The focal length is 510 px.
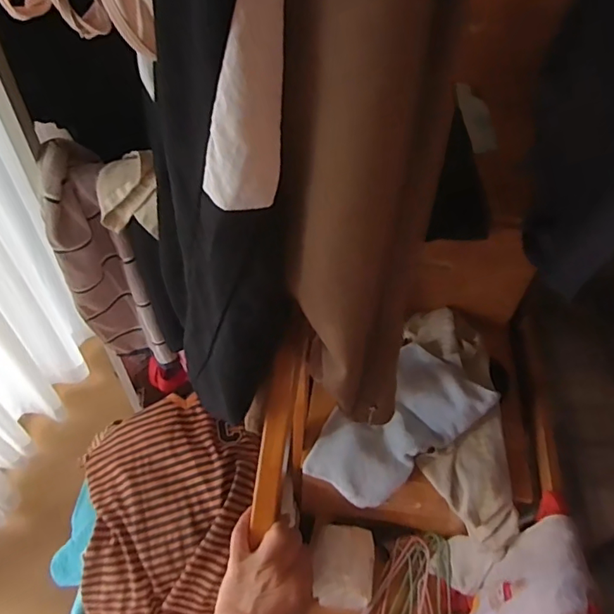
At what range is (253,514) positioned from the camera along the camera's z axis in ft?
1.612

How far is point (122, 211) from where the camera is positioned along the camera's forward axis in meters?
0.680

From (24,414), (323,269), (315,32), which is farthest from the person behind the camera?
(24,414)

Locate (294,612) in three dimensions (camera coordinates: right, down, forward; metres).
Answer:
(-0.011, 0.281, 0.466)

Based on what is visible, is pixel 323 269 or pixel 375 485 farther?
pixel 375 485

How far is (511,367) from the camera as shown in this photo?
0.992m

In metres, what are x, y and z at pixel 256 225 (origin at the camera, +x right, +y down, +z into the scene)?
(-0.032, -0.051, 0.319)

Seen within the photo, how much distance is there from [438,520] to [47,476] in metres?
1.037

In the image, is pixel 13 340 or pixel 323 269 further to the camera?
pixel 13 340

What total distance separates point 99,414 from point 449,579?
43.18 inches

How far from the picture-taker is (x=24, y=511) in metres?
1.323

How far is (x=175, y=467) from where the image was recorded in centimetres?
89.6

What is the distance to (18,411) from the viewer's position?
54.14 inches

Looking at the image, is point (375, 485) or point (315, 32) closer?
point (315, 32)

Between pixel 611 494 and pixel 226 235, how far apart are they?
1.102 meters

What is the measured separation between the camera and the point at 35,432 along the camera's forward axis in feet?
4.495

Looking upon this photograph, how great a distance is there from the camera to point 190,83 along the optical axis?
0.899 ft

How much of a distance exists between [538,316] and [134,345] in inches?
36.83

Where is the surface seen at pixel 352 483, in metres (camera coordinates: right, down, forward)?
(0.077, 0.298, 0.852)

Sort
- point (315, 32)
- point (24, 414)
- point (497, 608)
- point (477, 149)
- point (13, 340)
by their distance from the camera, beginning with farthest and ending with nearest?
1. point (24, 414)
2. point (13, 340)
3. point (477, 149)
4. point (497, 608)
5. point (315, 32)

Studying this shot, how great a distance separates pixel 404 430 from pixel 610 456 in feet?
1.854

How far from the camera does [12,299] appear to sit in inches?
48.70

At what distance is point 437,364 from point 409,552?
418 millimetres
